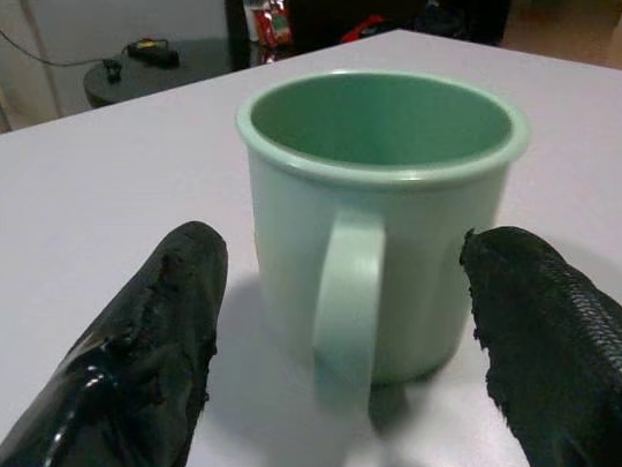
Is it the mug at x=378, y=205 or the point at x=371, y=137 that's closer to the camera? Use a full sentence.
=> Weighing the mug at x=378, y=205 against the point at x=371, y=137 for camera distance, the nearer is the mug at x=378, y=205.
So how far away from us is the point at x=273, y=308 in this picture? A rough figure will do. Use a full sentence.
=> Measured from the camera, the point at x=273, y=308 is 0.16 m away.
The point at x=535, y=331 closer than 0.05 m to the lens?
=> No.
need distance the point at x=535, y=331 to the mug at x=378, y=205
A rough figure will do. Use a full sentence.
=> Taking depth into account, the point at x=535, y=331 and the mug at x=378, y=205 are 0.05 m apart.
distance the point at x=273, y=308 and the point at x=318, y=187
A rough figure will do. Use a full sentence.
=> A string stretched from the point at x=273, y=308 to the point at x=318, y=187 would measure 0.06 m.
